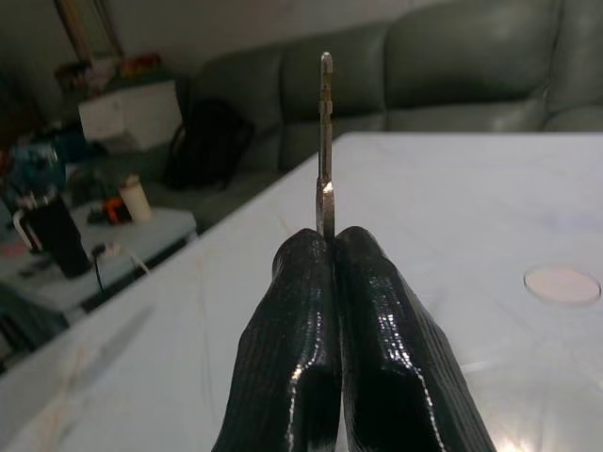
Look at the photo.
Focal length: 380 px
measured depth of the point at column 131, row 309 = 0.37 m.
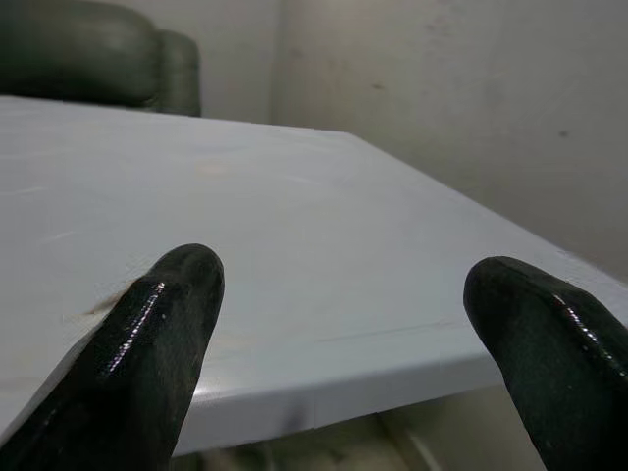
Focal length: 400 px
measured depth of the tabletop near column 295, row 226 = 0.43 m.
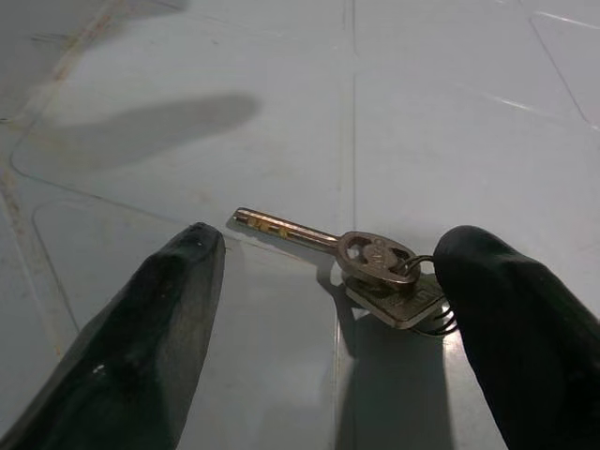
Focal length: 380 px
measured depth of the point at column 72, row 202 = 0.11 m.
